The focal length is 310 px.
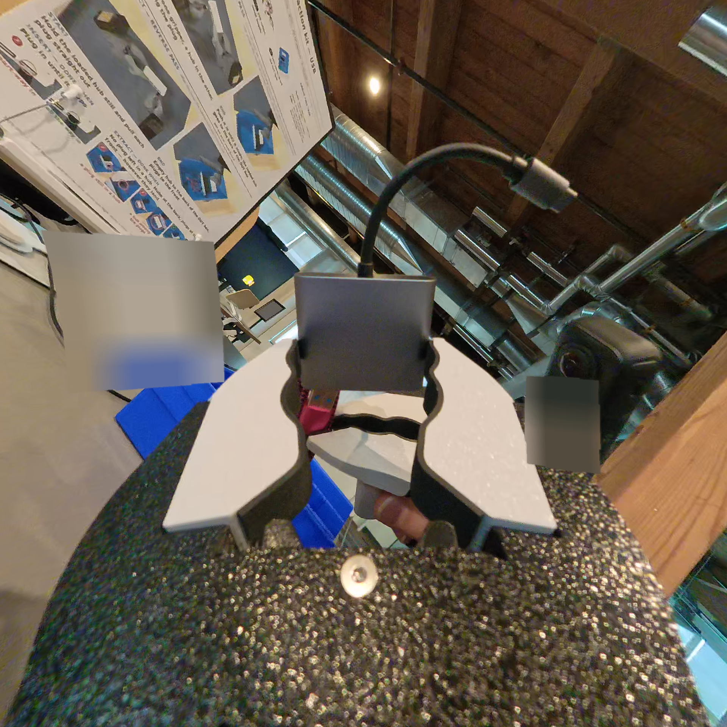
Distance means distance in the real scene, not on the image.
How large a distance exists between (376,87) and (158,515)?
12.995 ft

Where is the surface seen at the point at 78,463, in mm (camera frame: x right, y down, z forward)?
(-235, 83, 251)

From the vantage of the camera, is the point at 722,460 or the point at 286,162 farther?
the point at 722,460

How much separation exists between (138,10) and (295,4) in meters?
0.238

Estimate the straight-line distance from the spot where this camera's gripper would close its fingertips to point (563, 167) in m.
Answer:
3.077

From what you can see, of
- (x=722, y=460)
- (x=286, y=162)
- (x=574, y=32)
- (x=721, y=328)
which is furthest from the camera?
(x=721, y=328)

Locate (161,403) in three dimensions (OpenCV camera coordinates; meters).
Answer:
(-0.217, 0.043, 0.327)

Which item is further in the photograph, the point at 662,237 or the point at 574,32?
the point at 574,32

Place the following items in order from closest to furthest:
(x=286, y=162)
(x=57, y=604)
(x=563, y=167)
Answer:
(x=57, y=604) → (x=286, y=162) → (x=563, y=167)

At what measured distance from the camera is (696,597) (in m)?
3.708

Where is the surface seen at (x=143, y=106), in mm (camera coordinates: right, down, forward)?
(-263, -308, 365)

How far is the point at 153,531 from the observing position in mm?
58

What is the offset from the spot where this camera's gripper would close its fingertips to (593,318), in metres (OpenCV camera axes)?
(0.126, -0.015, 0.023)

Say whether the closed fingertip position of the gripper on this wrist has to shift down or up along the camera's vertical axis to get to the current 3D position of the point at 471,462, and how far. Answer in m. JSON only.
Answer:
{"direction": "down", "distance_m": 0.033}

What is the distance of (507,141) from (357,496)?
8.872ft

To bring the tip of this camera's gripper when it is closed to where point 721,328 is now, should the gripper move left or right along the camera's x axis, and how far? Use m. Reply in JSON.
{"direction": "right", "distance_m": 2.289}

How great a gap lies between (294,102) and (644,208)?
2681 mm

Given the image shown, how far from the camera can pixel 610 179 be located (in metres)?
2.161

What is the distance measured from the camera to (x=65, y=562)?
192 millimetres

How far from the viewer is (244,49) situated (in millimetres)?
422

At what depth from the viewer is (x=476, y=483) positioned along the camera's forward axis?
0.068 meters

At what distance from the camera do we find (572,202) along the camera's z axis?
8.093 feet

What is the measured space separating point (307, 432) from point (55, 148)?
1.404 feet

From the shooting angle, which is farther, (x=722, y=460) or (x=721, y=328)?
(x=721, y=328)

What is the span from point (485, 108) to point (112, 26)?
309.0 centimetres

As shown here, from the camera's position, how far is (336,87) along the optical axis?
3.364 m

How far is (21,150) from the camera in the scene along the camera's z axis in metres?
0.292
